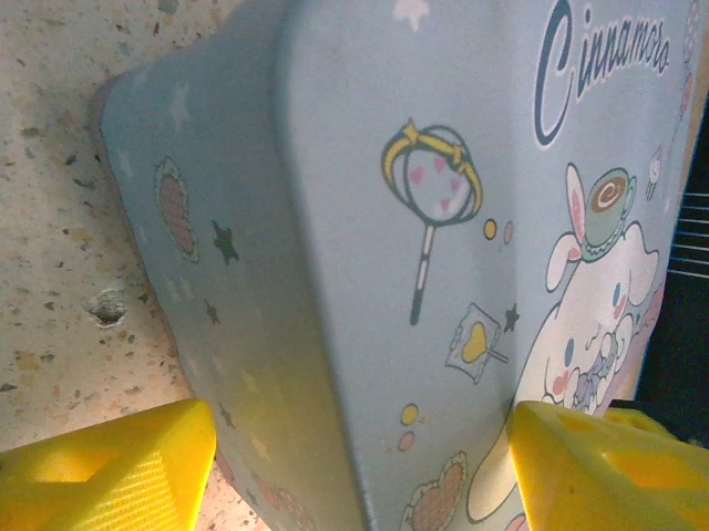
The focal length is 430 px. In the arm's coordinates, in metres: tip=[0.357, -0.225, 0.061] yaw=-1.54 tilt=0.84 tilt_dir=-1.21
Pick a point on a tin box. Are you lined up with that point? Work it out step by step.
Tin box: at (388, 221)
Where the gripper would land, going straight down: (360, 423)
Gap right in the picture ≈ -0.021 m (measured parallel to the ground, though from here the point appears right of the landing spot)
Gap up in the picture ≈ 0.048 m
Picture right, in the arm's axes = (cos(yaw), sin(yaw)) = (cos(-1.54), sin(-1.54)) = (0.031, -1.000)
Picture up, in the arm's axes = (-sin(yaw), cos(yaw)) = (1.000, 0.031)
Move = gap right * picture right + gap up * picture up = -0.021 * (0.031, -1.000) + 0.048 * (1.000, 0.031) = (0.047, 0.022) m
Goal = tip + move = (0.357, -0.225) + (0.047, 0.022) = (0.404, -0.203) m
Length of the move = sqrt(0.047^2 + 0.022^2) = 0.052 m
Lined up (within 0.02 m)? 0.052 >= 0.02, so no
